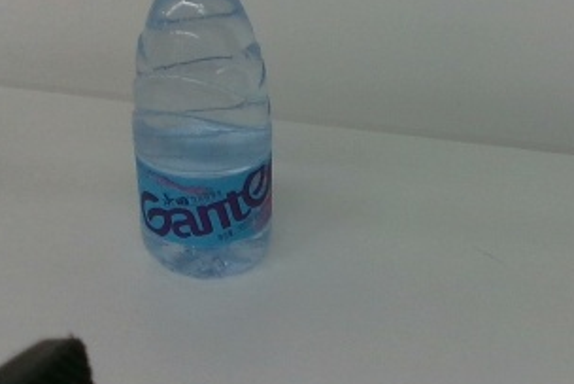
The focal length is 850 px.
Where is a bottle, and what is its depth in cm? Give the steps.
Pixel: (201, 118)
Endpoints: (135, 103), (269, 103)
Size in pixels = 269 - 135 = 134 px
Physical size ≈ 6.1 cm
Distance = focal length * physical size / size in pixels = 850 * 6.1 / 134 = 38.7 cm
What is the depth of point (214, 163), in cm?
39.3
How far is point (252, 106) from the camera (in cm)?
39.9
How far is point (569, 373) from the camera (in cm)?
40.2
